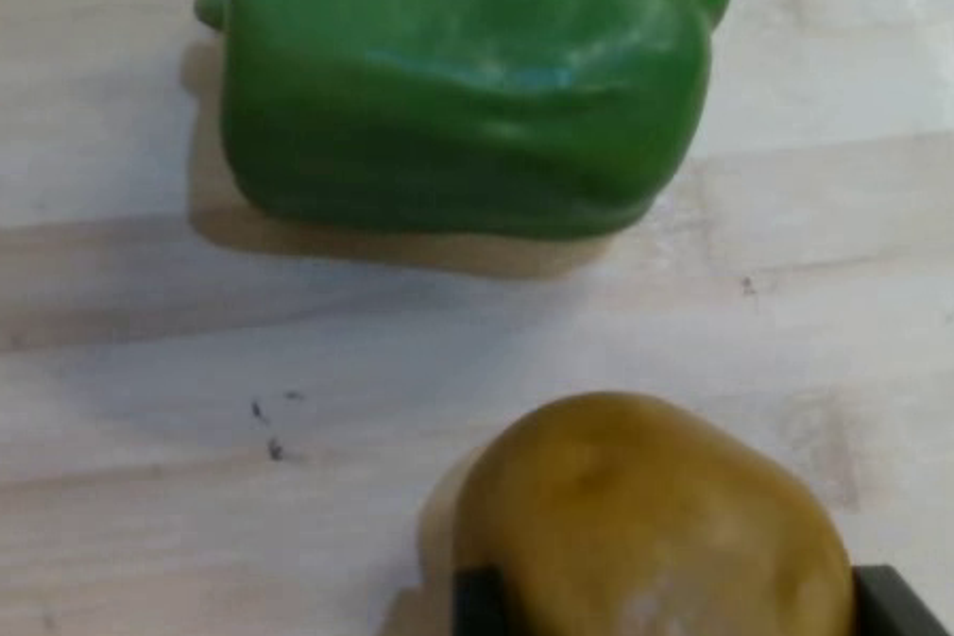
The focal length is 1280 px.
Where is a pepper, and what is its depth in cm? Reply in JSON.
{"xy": [447, 67], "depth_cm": 19.1}
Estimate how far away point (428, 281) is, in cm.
25.1
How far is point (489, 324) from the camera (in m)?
0.250
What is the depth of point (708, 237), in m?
0.256
